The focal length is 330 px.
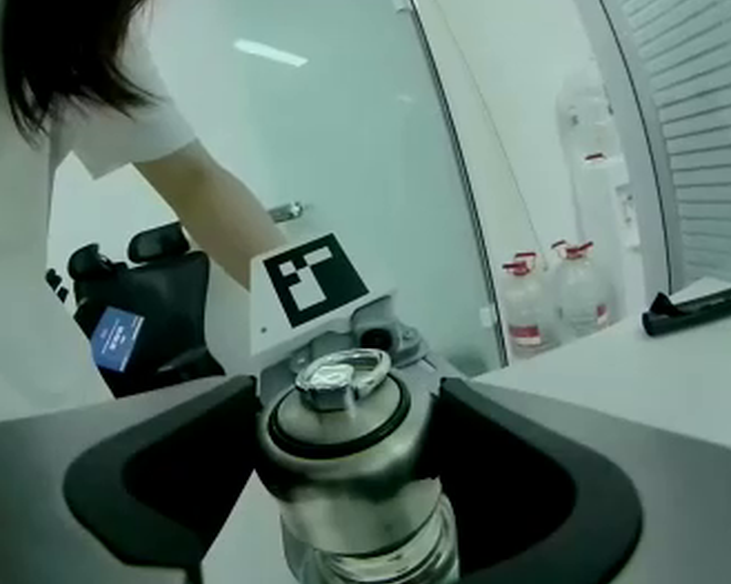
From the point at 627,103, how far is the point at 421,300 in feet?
3.660

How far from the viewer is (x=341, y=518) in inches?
3.87

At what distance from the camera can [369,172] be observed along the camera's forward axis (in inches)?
51.25

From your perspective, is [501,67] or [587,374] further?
[501,67]

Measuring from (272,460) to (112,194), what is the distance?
6.434 feet

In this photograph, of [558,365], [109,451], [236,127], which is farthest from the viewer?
[236,127]

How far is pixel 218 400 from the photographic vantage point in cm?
9.3

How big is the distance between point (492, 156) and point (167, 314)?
164.6 centimetres

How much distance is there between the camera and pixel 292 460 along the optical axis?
0.318 ft

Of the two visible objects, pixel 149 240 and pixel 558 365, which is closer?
pixel 558 365

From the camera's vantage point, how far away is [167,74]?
4.198 feet

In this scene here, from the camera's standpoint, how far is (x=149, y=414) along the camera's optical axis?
0.256 ft

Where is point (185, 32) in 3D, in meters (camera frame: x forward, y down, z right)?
(1.208, -1.254, -0.909)

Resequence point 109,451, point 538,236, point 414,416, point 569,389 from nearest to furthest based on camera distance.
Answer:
1. point 109,451
2. point 414,416
3. point 569,389
4. point 538,236

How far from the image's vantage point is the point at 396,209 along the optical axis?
133.2cm

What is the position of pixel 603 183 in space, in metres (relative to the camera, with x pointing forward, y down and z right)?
(1.294, -0.447, 1.093)

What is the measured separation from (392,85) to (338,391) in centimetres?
137.3

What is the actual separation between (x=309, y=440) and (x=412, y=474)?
0.105 ft

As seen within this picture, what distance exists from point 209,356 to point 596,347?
3.980 feet

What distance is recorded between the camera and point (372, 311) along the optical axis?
0.650ft

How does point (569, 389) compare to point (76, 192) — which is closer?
point (569, 389)

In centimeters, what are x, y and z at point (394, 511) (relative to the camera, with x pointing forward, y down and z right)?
(10.0, 6.9, 0.9)

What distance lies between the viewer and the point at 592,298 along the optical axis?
135.8 cm
